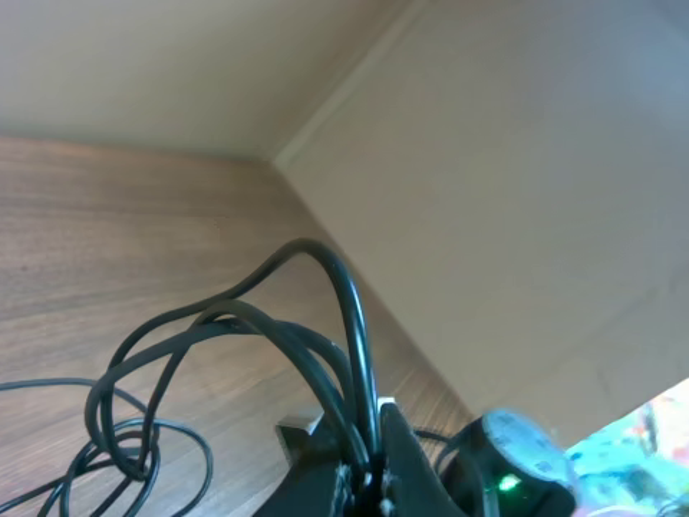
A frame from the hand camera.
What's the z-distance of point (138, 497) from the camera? 14.3 in
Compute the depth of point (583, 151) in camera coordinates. 28.7 in
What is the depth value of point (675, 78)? 26.1 in
